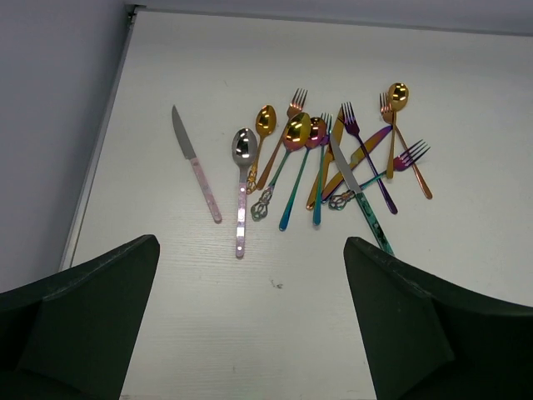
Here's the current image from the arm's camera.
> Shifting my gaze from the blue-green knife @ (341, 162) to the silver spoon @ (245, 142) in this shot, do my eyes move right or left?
left
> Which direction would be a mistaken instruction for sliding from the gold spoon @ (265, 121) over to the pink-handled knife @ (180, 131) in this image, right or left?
right
